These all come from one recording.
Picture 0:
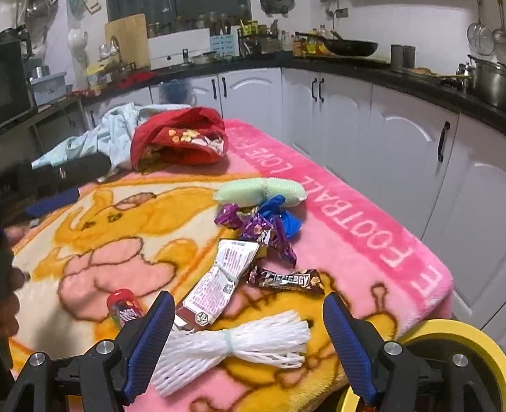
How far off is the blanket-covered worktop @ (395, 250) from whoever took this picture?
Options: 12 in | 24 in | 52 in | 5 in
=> 12 in
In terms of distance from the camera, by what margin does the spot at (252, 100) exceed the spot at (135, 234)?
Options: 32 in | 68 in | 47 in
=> 47 in
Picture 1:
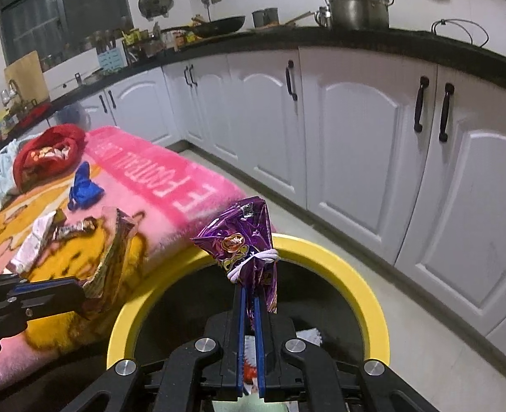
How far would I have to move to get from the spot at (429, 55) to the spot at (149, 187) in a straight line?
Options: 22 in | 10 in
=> 22 in
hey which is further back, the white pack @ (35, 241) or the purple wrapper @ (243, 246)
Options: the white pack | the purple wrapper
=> the white pack
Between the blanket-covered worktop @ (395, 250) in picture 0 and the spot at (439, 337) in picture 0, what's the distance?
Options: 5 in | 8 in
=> 5 in
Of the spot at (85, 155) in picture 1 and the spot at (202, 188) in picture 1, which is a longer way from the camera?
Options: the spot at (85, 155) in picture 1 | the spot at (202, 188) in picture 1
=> the spot at (85, 155) in picture 1
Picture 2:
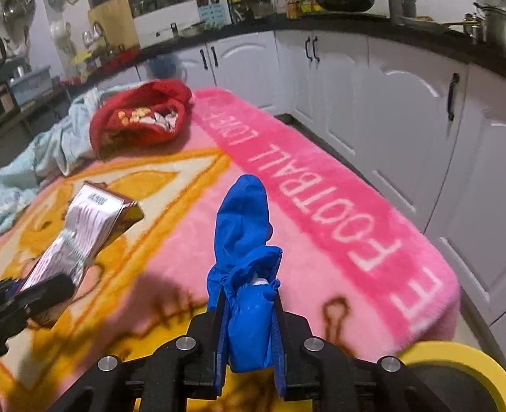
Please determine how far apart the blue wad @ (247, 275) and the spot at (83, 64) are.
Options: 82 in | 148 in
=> 82 in
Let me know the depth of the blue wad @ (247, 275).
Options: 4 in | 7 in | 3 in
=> 4 in
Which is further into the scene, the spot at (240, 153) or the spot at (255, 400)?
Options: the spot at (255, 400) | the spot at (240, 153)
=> the spot at (240, 153)
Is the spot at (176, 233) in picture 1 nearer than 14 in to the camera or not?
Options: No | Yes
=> Yes
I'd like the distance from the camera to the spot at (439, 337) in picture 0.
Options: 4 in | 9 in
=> 9 in
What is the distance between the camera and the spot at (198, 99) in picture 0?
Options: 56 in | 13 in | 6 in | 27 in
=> 56 in
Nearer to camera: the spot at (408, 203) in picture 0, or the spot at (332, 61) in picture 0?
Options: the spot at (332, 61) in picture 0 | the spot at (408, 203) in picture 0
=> the spot at (408, 203) in picture 0
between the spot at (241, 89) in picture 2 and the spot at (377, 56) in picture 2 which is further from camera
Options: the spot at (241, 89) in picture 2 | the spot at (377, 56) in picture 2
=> the spot at (241, 89) in picture 2
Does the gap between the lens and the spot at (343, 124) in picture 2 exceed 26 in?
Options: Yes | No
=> Yes
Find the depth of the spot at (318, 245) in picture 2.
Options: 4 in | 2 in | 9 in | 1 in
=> 9 in
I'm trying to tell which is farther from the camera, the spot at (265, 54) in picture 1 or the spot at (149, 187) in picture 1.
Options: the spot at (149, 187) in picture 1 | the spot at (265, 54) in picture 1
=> the spot at (265, 54) in picture 1
